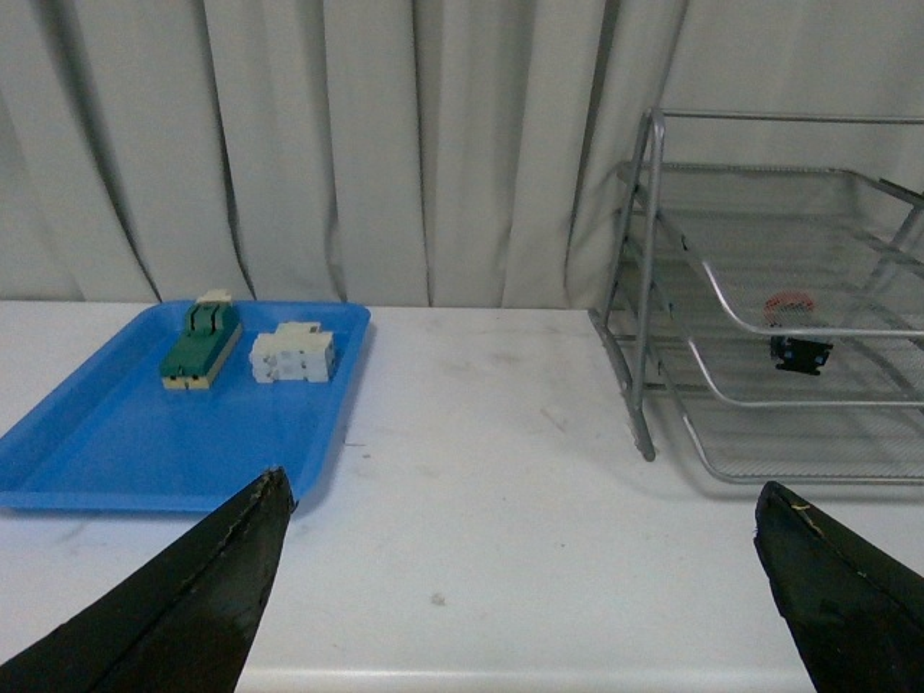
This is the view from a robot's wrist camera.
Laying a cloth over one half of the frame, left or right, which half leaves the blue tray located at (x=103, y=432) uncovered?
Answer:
Right
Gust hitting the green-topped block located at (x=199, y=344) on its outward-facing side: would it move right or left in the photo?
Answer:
Right
